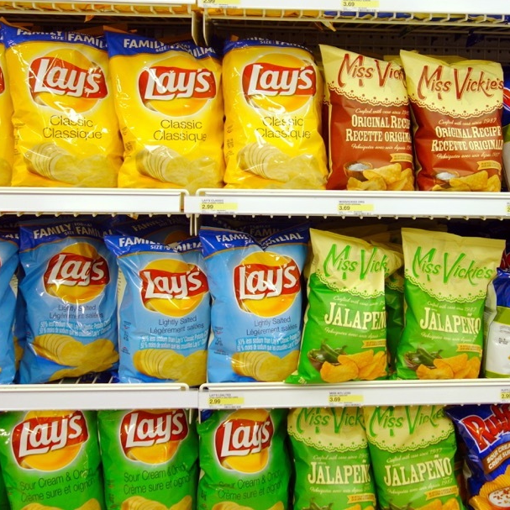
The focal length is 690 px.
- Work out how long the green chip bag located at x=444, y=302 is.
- 1.0 feet
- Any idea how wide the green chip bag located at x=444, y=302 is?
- 0.6 feet
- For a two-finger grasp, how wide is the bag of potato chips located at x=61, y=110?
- 0.7 feet
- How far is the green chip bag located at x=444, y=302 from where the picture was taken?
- 4.9 feet
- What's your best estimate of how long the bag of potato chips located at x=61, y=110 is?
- 1.1 feet
